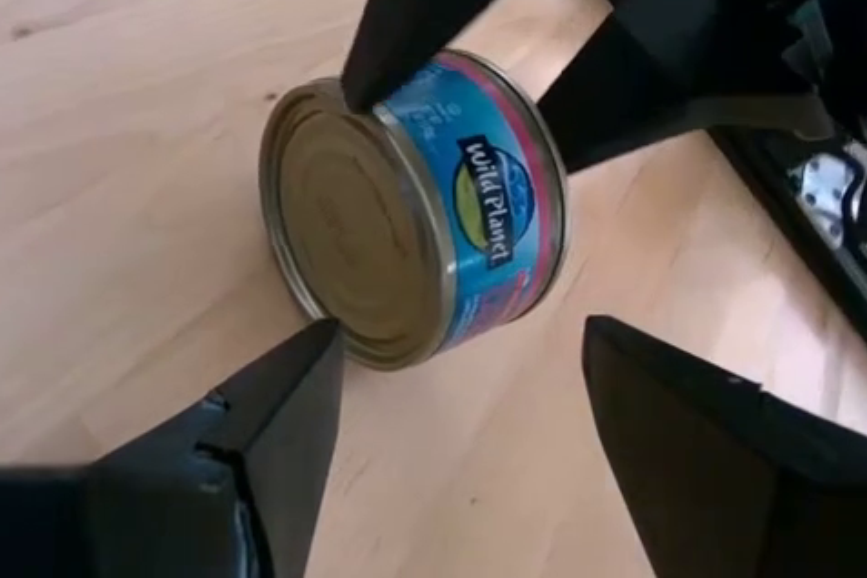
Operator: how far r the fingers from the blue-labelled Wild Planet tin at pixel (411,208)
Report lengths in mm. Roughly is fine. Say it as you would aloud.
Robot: Thirty-eight millimetres.
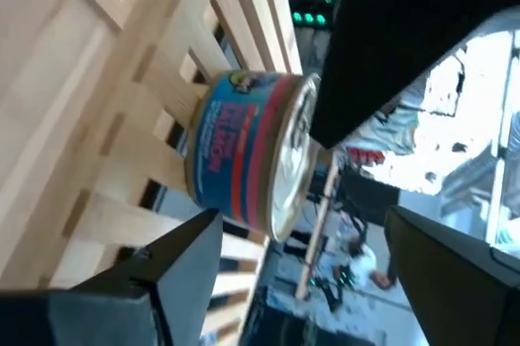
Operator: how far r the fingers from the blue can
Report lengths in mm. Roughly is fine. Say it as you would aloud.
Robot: Forty-two millimetres.
